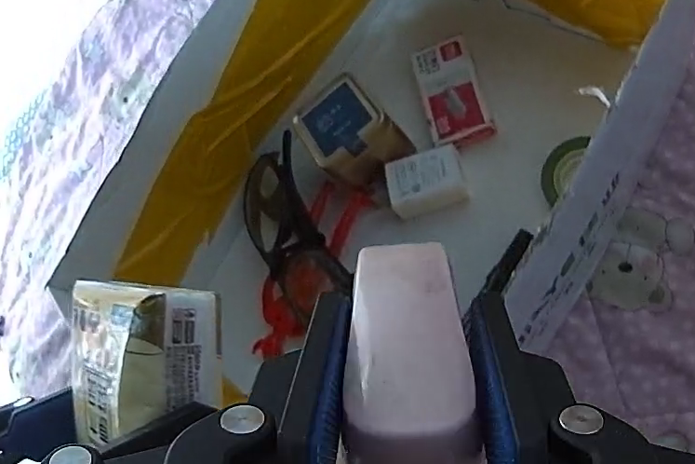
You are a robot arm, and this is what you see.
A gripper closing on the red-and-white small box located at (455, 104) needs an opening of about 3.6 cm.
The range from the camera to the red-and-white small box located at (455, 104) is 34.0 cm.
